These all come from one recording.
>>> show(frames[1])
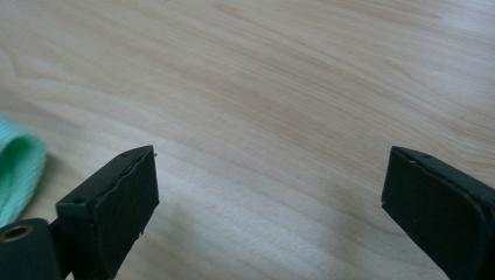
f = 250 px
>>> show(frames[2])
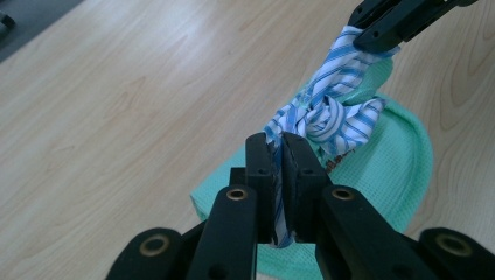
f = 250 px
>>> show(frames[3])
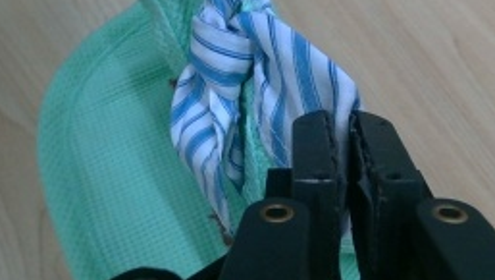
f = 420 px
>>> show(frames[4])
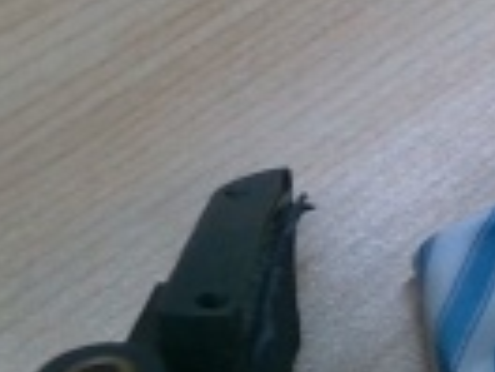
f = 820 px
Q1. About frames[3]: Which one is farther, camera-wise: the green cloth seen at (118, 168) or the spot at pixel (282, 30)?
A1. The green cloth seen at (118, 168) is farther.

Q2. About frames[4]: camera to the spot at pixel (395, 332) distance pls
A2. Estimated at 0.109 m.

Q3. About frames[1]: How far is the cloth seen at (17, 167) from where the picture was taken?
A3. The camera is 0.112 m from the cloth seen at (17, 167).

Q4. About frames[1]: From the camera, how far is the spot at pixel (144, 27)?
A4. Estimated at 0.163 m.

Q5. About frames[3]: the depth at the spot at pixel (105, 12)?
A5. Somewhere near 0.229 m.

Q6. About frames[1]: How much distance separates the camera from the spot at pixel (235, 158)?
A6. That's 0.122 m.

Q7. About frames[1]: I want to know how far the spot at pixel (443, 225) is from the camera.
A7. Close to 0.065 m.

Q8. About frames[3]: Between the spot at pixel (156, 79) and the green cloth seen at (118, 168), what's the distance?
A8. I'd say 0.047 m.

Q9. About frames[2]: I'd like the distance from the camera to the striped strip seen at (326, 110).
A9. It's roughly 0.130 m from the lens.

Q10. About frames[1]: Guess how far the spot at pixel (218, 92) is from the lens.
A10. I'd estimate 0.140 m.

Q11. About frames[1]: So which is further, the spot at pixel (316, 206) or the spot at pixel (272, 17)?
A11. The spot at pixel (272, 17), I'd say.

